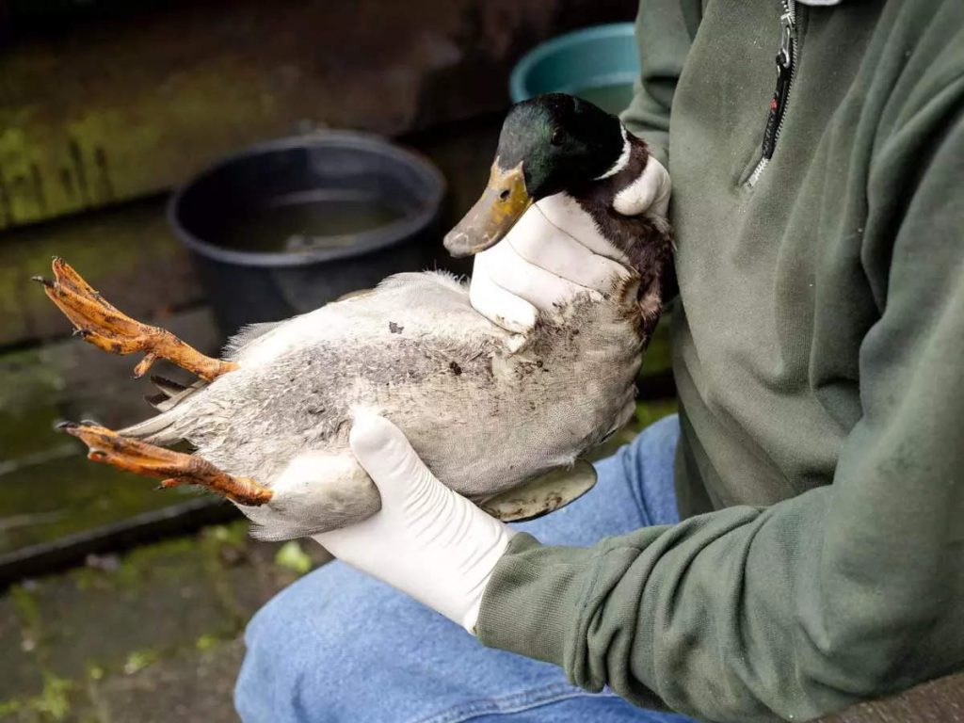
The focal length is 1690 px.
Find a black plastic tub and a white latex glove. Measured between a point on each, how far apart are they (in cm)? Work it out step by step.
Black plastic tub: pixel (307, 222), depth ≈ 218.0 cm
White latex glove: pixel (418, 528), depth ≈ 116.7 cm
Gap in the image plane ≈ 34.7 cm
Depth gap = 218.0 − 116.7 = 101.3 cm
Straight-line distance = √(gap in the image plane² + depth gap²) = √(34.7² + 101.3²) = 107.1 cm
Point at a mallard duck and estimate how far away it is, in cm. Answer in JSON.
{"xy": [413, 359], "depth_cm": 114.4}
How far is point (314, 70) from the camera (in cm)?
220.2
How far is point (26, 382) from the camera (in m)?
2.226
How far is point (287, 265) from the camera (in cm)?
188.1
